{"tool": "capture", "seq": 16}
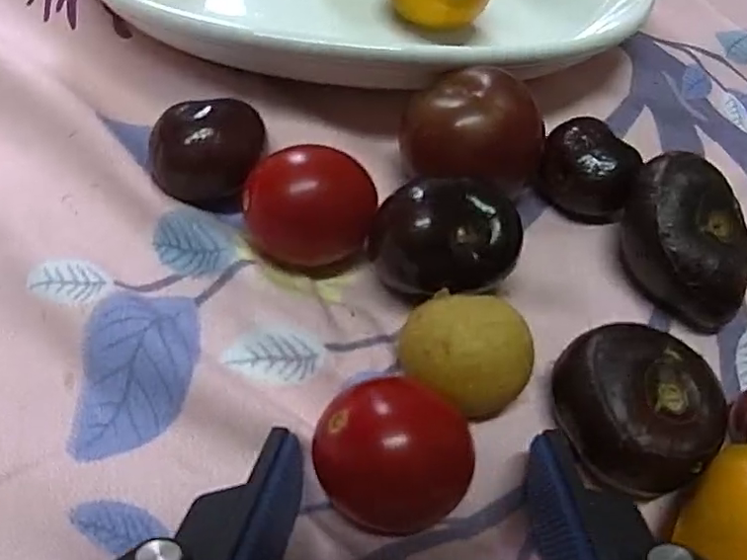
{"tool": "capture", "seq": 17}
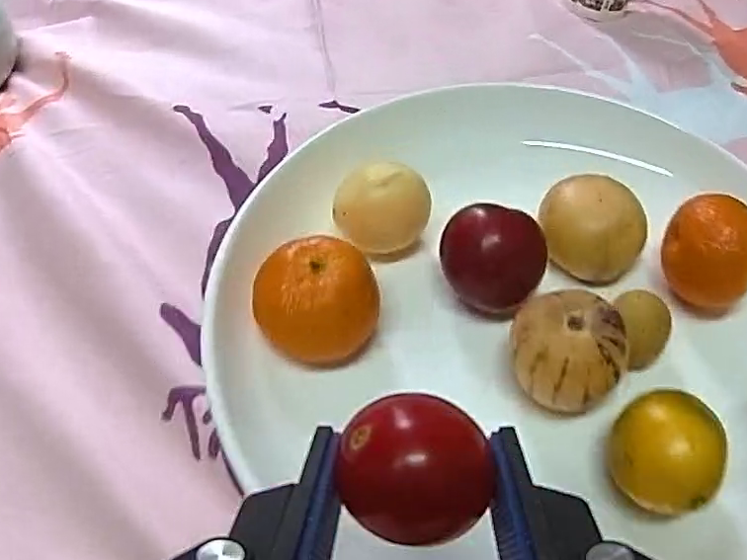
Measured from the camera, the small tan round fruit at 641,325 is 209 millimetres away.
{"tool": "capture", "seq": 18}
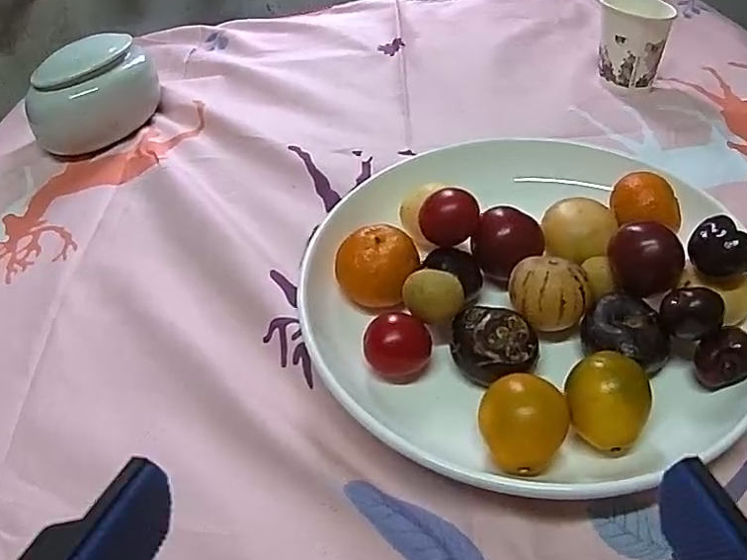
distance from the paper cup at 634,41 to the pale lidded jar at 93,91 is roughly 476 millimetres
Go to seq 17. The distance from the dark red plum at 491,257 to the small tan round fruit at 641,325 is 60 millimetres.
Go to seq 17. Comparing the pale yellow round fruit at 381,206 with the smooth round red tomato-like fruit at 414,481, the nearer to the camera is the smooth round red tomato-like fruit.
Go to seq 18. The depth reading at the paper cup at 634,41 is 467 millimetres.
